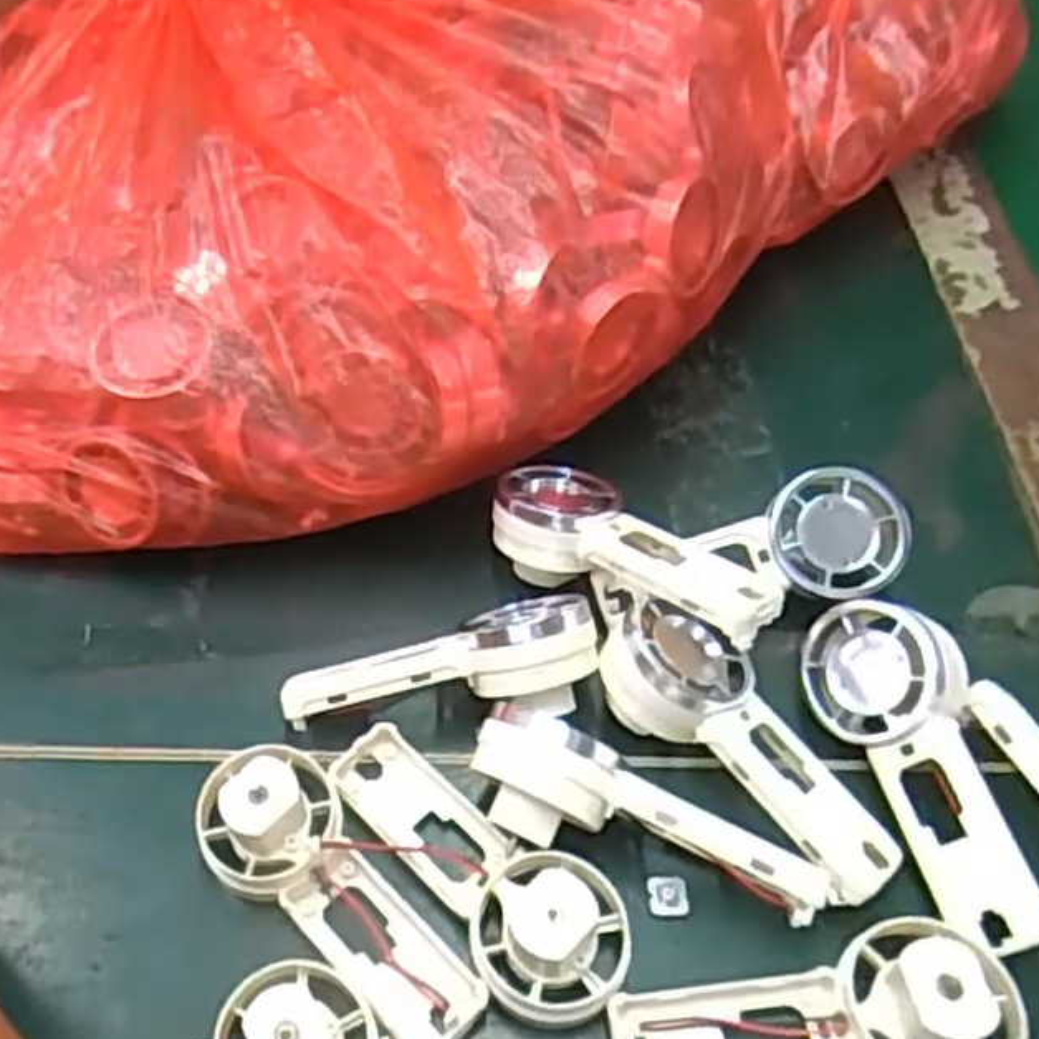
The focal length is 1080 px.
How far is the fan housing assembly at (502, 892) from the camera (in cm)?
28.4
